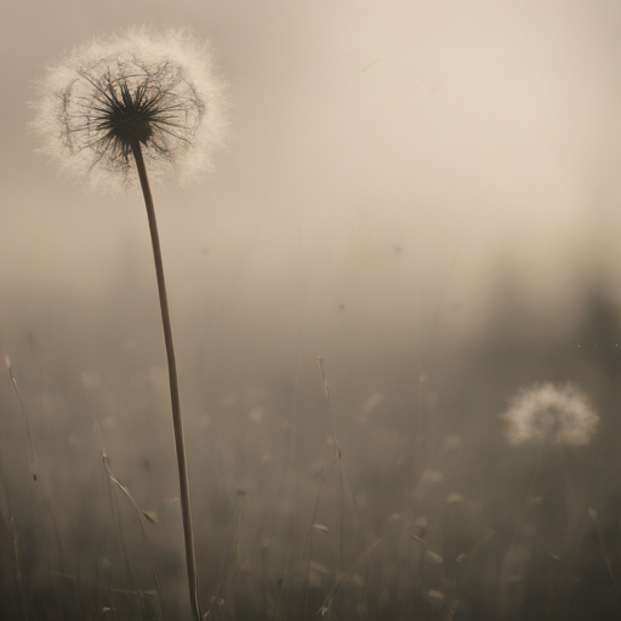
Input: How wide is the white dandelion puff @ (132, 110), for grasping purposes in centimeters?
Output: To fit around the white dandelion puff @ (132, 110), the fingers should spread 4.8 cm.
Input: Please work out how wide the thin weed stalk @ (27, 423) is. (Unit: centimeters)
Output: To grasp the thin weed stalk @ (27, 423), the gripper must open about 0.1 cm.
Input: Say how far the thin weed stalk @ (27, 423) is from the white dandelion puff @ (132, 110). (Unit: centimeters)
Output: The actual distance between the thin weed stalk @ (27, 423) and the white dandelion puff @ (132, 110) is close to 8.6 cm.
